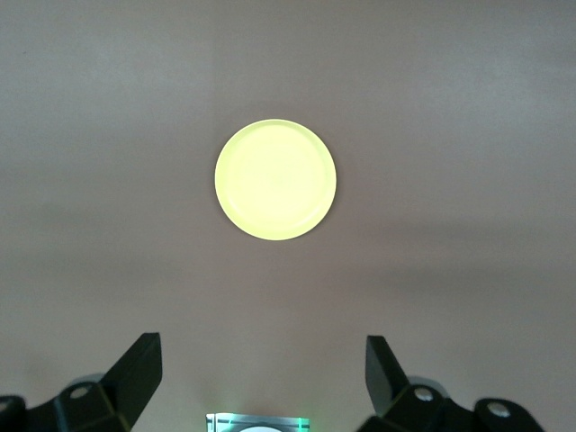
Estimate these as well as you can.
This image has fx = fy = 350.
[INFO] Wrist camera up/down from the gripper's centerline toward the yellow plate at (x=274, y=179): up
[INFO] camera depth of the yellow plate (centimeters): 54.6
